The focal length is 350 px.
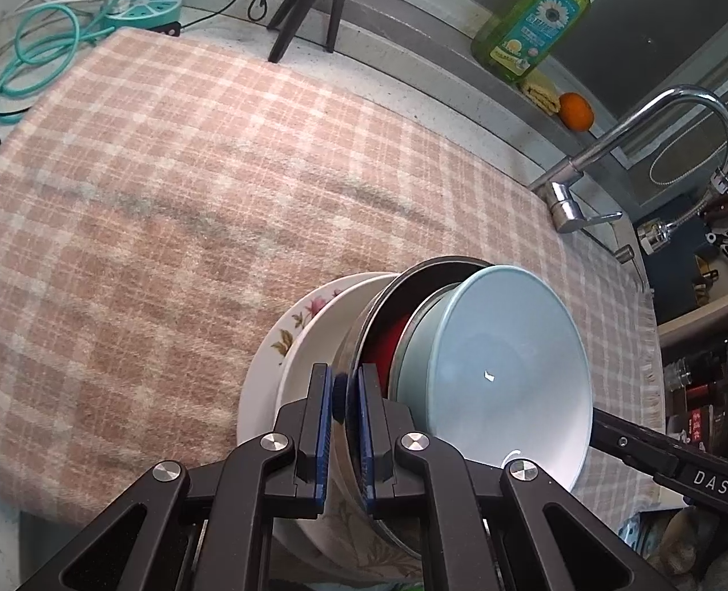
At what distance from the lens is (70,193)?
17.6cm

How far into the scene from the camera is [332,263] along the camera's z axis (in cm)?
25.2

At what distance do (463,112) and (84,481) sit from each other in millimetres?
619

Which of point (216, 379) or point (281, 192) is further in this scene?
point (281, 192)

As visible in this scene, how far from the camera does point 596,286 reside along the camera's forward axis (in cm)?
43.2

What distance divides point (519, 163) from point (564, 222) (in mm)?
175

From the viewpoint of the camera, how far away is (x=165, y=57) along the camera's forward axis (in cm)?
24.8

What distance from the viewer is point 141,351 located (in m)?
0.175

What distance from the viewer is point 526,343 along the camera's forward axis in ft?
0.486

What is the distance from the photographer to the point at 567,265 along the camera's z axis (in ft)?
1.325

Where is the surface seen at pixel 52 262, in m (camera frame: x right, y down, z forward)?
(-0.201, -0.019, 0.160)

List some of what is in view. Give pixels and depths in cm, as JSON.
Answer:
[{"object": "plaid cloth", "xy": [153, 201], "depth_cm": 20.4}]

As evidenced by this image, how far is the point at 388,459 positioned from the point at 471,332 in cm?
7.0

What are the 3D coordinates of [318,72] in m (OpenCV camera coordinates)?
(-0.055, -0.285, 0.381)

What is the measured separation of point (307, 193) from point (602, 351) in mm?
416

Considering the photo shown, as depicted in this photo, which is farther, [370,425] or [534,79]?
[534,79]

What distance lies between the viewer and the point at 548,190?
0.415m

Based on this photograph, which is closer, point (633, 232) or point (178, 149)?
point (178, 149)
